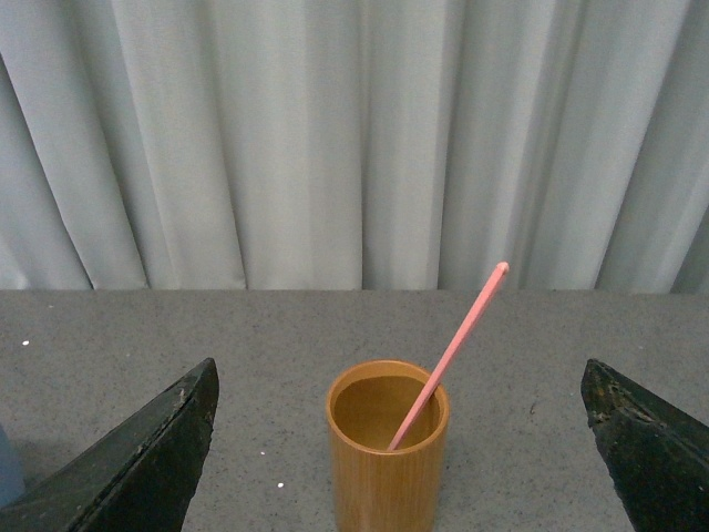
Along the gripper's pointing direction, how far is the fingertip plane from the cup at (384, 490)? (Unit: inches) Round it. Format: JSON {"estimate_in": 4}
